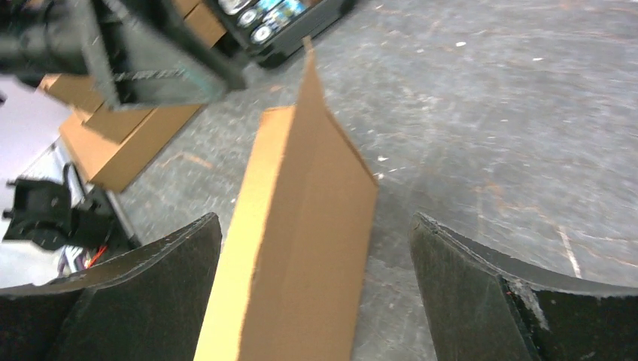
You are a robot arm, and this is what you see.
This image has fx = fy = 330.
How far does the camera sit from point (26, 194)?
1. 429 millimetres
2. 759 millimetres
1.
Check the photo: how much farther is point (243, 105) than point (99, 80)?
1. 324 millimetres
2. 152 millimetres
1.
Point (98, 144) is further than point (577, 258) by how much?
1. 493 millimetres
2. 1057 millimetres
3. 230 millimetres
3.
